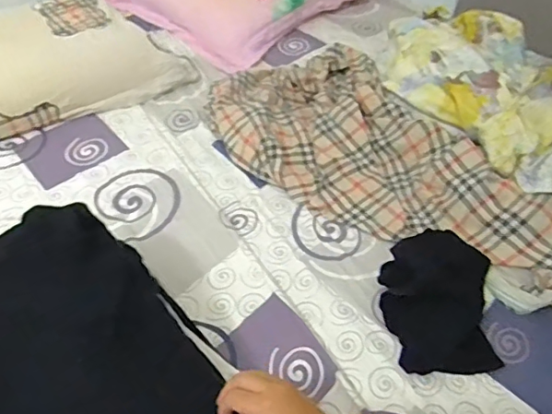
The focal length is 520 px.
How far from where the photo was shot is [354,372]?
25.75 inches

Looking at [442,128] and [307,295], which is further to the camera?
[442,128]

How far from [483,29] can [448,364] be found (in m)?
0.79

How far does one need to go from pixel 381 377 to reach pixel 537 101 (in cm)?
51.1

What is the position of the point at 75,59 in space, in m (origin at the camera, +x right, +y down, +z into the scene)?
(-0.388, -0.282, 1.040)

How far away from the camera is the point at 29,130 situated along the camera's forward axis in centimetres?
98.4

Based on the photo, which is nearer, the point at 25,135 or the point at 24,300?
the point at 24,300

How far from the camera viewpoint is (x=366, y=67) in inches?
41.38

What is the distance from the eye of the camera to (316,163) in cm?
92.6

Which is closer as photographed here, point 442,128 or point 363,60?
point 442,128

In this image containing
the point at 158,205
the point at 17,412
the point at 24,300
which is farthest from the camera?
the point at 158,205

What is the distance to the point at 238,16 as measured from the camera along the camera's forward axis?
1.23m

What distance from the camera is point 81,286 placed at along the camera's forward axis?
57.6cm

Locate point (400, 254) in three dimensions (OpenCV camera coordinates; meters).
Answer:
(0.169, 0.066, 0.714)

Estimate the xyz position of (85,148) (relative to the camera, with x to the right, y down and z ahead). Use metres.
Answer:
(-0.343, -0.102, 0.953)

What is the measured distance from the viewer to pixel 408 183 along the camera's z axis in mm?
908

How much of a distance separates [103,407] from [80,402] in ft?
0.08

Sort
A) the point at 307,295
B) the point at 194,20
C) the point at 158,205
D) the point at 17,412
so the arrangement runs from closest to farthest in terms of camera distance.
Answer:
the point at 17,412, the point at 307,295, the point at 158,205, the point at 194,20

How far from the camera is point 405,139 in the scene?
3.050ft

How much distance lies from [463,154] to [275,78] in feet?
1.41

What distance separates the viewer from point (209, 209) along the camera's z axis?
2.763 feet

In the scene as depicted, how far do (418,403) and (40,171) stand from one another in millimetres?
705

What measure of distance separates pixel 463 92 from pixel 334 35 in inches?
20.18
